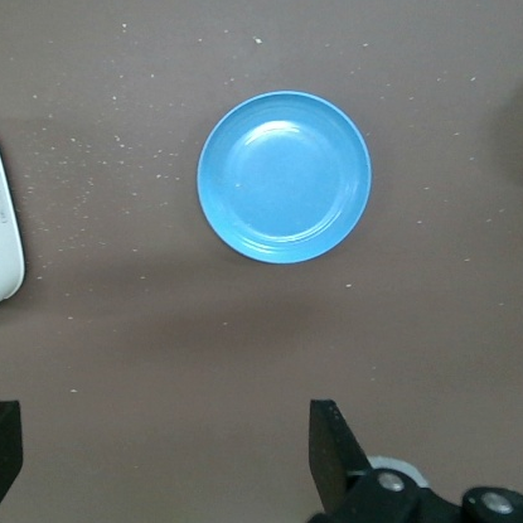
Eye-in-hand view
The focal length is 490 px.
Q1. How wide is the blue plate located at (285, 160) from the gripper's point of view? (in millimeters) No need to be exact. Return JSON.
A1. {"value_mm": 197}

